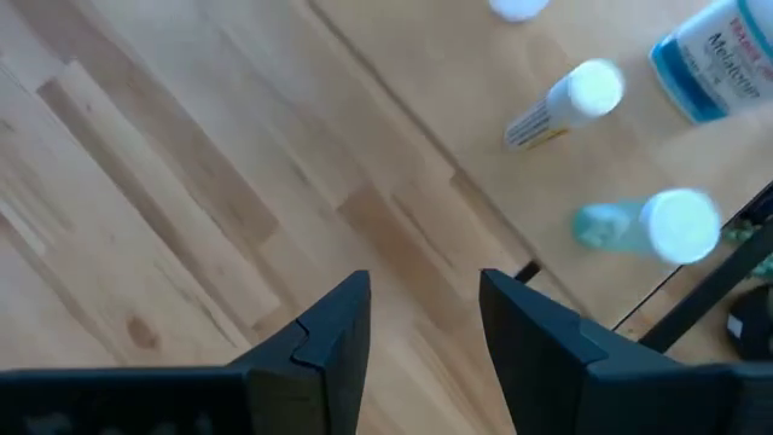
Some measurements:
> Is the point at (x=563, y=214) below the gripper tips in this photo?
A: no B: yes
A: no
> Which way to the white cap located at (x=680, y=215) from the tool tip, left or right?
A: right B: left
A: right
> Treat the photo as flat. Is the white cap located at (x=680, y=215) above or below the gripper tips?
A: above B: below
A: above
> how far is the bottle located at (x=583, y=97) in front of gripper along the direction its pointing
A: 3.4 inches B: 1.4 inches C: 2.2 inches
B: 1.4 inches
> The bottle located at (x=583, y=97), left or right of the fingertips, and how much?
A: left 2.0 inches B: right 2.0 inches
B: right 2.0 inches
